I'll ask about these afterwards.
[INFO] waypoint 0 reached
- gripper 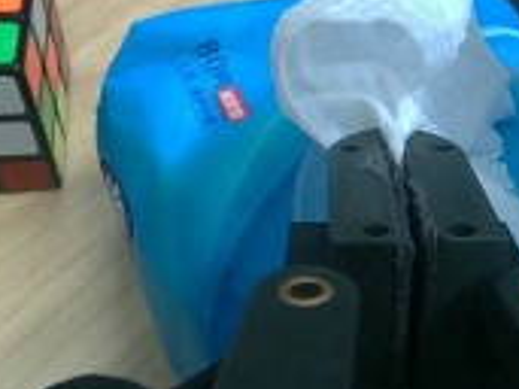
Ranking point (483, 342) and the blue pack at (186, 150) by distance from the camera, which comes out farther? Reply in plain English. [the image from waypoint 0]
Of point (483, 342) and the blue pack at (186, 150), the one sitting further away is the blue pack at (186, 150).

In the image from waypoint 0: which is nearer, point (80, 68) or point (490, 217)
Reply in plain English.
Measured from the camera, the closer of point (80, 68) and point (490, 217) is point (490, 217).

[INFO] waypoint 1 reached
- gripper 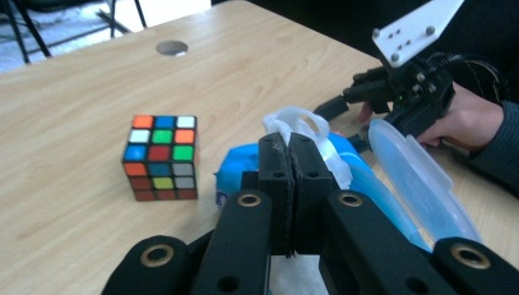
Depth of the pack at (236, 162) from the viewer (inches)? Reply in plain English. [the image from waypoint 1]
The pack at (236, 162) sits 8.4 in from the camera.

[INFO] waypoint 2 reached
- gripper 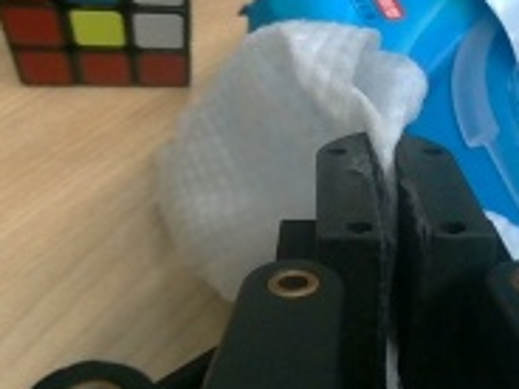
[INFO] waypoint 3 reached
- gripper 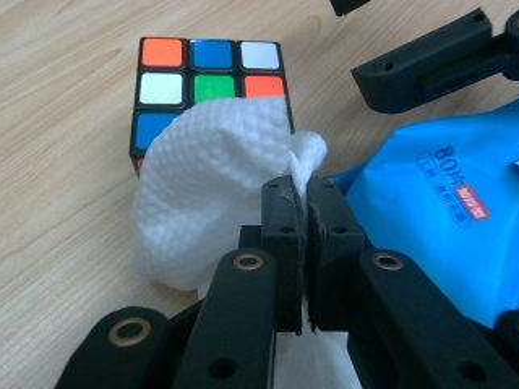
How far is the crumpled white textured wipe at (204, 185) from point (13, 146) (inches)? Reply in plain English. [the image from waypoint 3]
The Euclidean distance from the crumpled white textured wipe at (204, 185) to point (13, 146) measures 5.2 in.

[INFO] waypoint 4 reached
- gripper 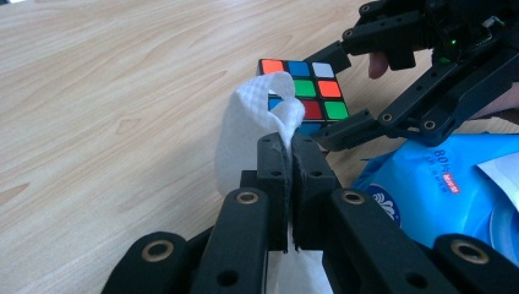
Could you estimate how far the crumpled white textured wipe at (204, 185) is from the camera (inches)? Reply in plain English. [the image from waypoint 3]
The estimated depth of the crumpled white textured wipe at (204, 185) from the camera is 3.7 in.

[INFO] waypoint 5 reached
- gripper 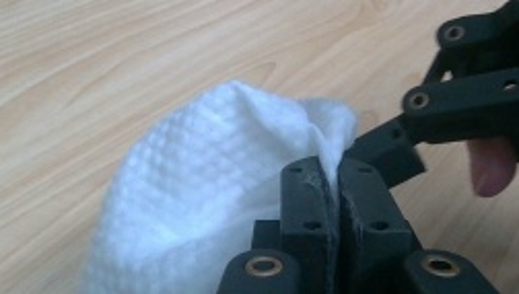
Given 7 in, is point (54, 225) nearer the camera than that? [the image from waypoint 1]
no

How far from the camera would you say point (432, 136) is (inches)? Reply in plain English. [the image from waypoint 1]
The photo places point (432, 136) at a depth of 11.4 in.

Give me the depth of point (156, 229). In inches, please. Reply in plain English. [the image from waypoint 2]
Point (156, 229) lies at roughly 7.5 in from the camera.

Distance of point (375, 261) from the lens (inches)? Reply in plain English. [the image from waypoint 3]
The camera sees point (375, 261) at a depth of 2.7 in.

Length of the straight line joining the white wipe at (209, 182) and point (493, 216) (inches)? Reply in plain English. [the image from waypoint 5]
Point (493, 216) lies at a distance from the white wipe at (209, 182) of about 7.3 in.

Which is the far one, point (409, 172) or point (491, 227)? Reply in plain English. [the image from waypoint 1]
Given point (409, 172) and point (491, 227), the farther one from the lens is point (491, 227).

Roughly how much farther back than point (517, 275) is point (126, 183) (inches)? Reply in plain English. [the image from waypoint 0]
The depth of point (126, 183) minus the depth of point (517, 275) comes out to 3.4 in.

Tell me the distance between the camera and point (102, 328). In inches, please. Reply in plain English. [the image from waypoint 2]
Point (102, 328) lies at roughly 6.9 in from the camera.

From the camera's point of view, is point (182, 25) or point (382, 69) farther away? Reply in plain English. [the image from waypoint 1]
When point (382, 69) and point (182, 25) are compared by camera distance, the farther is point (182, 25).

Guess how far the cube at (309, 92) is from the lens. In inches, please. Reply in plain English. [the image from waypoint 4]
The distance from the camera to the cube at (309, 92) is 7.0 in.

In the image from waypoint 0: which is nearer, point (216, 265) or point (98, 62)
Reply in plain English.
Comparing point (216, 265) with point (98, 62), the nearer to the camera is point (216, 265).

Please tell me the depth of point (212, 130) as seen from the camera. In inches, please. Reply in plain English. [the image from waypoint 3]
Seen from the camera, point (212, 130) lies at a depth of 3.3 in.

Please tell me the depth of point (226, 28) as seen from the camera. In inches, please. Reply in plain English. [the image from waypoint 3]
The range from the camera to point (226, 28) is 8.9 in.

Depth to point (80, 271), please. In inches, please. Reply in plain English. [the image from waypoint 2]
In camera coordinates, point (80, 271) has a depth of 7.2 in.

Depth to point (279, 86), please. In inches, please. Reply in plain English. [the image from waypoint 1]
The camera is separated from point (279, 86) by 15.7 in.

